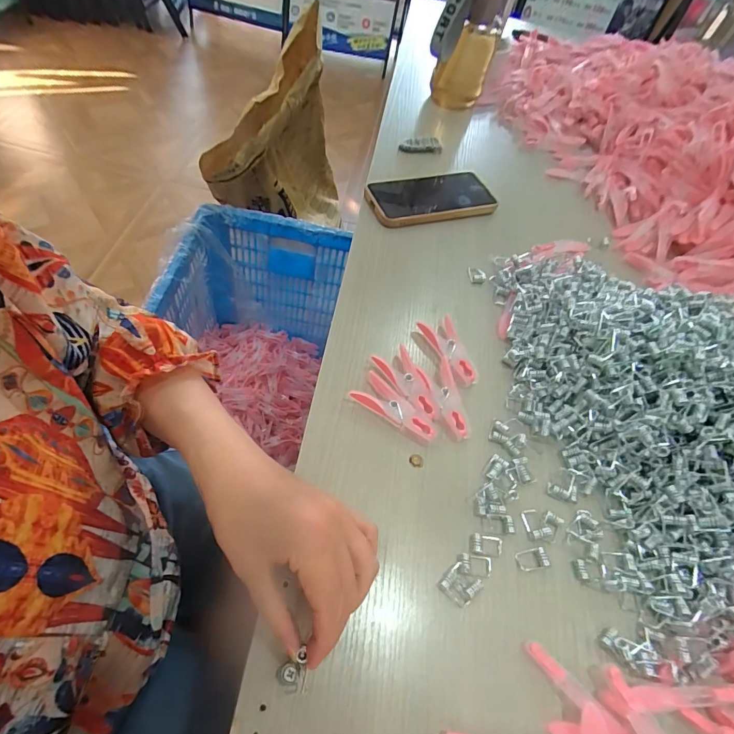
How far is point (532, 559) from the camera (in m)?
0.293
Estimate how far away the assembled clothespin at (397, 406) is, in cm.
34.2
